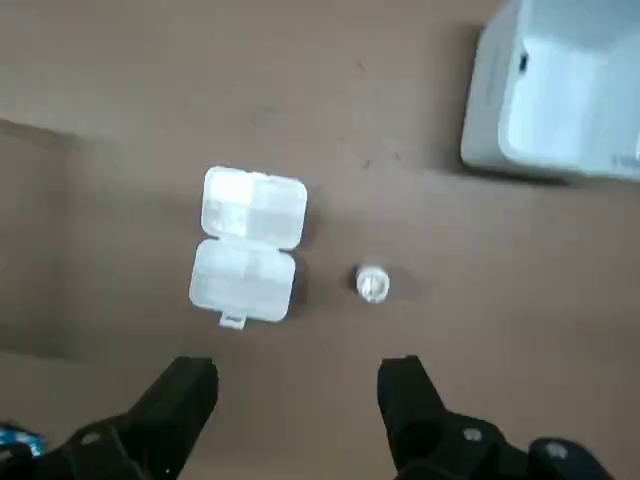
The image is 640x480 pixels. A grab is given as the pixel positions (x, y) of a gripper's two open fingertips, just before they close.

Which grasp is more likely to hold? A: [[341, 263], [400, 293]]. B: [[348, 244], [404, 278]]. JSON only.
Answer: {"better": "A", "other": "slips"}

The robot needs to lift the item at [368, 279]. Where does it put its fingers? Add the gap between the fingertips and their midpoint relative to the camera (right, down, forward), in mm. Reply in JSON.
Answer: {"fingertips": [[347, 286], [394, 270]], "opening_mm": 53, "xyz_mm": [52, 38, 417]}

